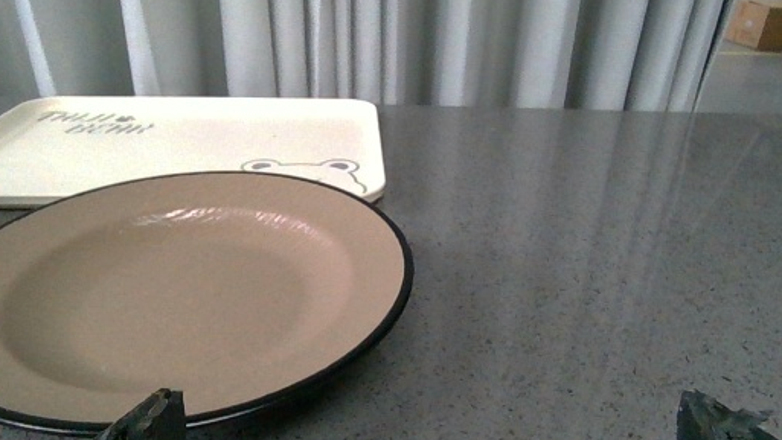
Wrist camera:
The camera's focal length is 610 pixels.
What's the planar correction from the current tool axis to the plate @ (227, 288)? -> Move 86 millimeters to the left and 103 millimeters down.
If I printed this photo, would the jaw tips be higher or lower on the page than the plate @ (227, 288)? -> In the photo, the jaw tips appear lower than the plate @ (227, 288).
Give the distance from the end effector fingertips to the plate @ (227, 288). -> Estimated at 246 millimeters.
